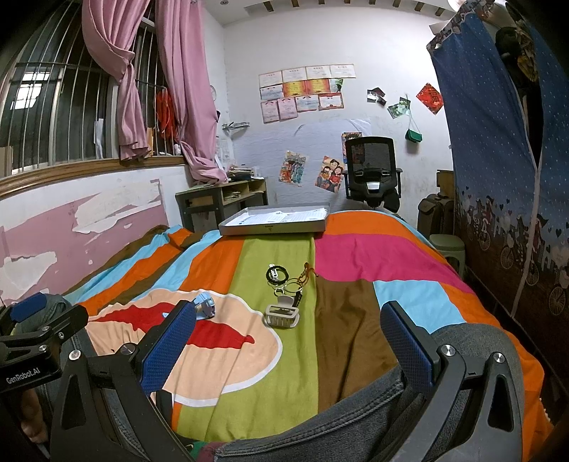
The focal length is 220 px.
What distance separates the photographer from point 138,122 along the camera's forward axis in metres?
0.948

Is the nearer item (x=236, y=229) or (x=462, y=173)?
(x=236, y=229)

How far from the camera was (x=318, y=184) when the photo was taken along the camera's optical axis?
7.995ft

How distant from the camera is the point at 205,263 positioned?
628mm

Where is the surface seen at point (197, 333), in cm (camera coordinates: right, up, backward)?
(-16.8, -17.8, -36.4)

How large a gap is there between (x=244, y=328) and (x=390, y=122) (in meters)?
2.559

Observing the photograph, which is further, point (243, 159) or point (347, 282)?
point (243, 159)

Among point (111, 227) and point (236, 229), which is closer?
point (236, 229)

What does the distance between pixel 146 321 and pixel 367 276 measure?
0.516 metres

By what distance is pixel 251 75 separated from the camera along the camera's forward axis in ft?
7.047

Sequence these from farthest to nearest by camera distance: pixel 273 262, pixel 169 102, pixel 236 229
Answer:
pixel 169 102, pixel 236 229, pixel 273 262

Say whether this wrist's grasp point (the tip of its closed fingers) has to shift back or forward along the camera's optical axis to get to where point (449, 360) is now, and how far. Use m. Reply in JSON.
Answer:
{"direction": "back", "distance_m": 0.075}

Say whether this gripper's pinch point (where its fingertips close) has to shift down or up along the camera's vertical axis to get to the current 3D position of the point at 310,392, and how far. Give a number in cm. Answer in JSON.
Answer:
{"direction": "down", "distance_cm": 17.1}

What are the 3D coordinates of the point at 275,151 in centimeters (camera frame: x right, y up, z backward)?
(-12.4, 103.3, -241.9)

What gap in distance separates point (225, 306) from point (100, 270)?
0.865 meters

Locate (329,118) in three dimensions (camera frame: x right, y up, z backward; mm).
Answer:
(491, 1371, -2169)

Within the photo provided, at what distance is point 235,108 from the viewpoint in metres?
2.325

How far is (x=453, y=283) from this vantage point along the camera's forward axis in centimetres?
42.0

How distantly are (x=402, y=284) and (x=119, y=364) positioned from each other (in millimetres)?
515

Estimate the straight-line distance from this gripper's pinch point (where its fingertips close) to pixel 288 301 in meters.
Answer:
0.310

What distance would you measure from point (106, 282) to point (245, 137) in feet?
7.389

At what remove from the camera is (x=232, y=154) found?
2469 mm

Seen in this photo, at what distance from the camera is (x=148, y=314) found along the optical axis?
16.48 inches

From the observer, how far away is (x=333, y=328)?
36.4 centimetres

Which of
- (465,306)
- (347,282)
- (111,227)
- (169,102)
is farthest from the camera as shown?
(169,102)

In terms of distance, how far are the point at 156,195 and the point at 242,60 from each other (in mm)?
2200

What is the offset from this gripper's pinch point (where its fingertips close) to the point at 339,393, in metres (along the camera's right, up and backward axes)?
(0.071, -0.170, -0.106)
